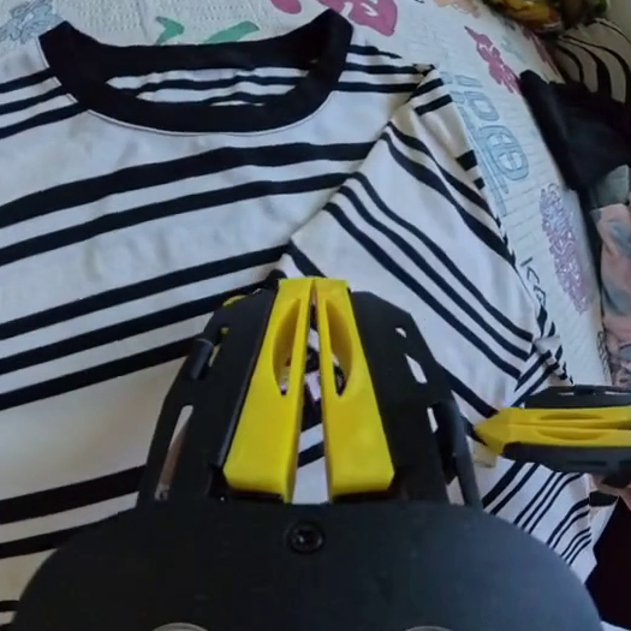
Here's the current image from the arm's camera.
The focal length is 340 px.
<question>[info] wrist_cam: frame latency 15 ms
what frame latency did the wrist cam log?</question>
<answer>the wrist cam logged a frame latency of 15 ms.</answer>
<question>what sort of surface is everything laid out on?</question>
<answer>a bed with a patterned cover</answer>
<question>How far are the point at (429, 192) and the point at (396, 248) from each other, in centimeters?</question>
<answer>7</answer>
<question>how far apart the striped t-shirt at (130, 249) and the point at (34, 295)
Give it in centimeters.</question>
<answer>6</answer>
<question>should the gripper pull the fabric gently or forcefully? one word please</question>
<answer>gently</answer>
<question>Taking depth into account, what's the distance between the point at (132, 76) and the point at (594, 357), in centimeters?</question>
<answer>59</answer>
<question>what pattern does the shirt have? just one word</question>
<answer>stripes</answer>
